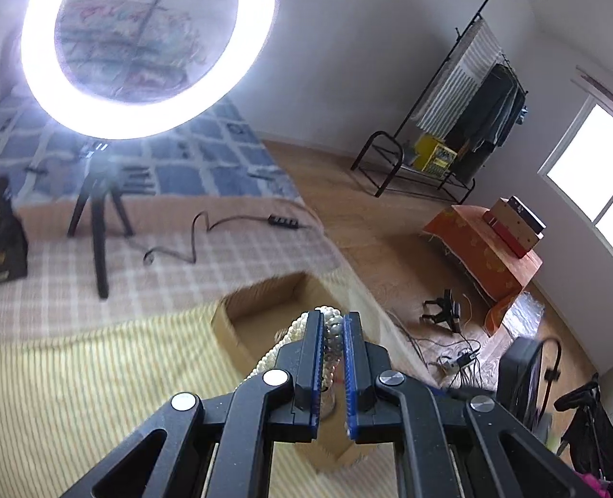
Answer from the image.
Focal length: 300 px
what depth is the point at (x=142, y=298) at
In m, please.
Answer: 0.36 m
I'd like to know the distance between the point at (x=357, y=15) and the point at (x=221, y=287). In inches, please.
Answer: 69 in
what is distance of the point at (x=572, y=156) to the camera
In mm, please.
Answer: 2058 mm
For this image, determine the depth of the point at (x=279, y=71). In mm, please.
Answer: 1478 mm
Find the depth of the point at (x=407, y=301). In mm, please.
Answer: 1218 mm
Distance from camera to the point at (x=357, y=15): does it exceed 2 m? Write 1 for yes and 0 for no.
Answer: 0
